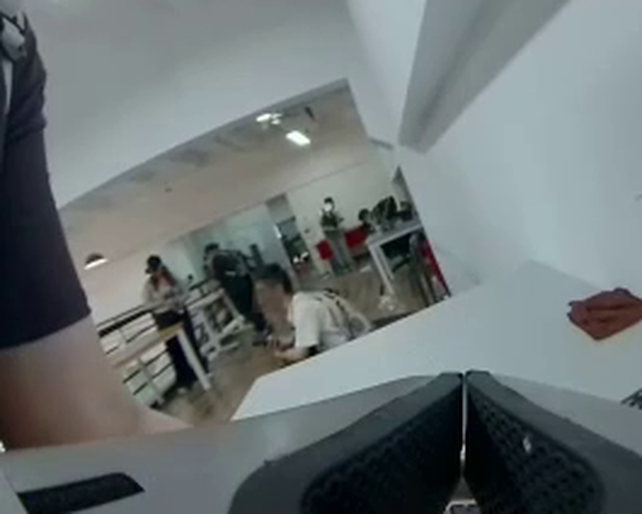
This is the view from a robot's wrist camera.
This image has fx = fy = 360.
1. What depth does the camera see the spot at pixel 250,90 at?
Approximately 2335 mm.
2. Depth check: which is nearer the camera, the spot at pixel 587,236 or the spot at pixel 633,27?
The spot at pixel 633,27.
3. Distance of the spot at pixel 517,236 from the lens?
Approximately 1013 mm.
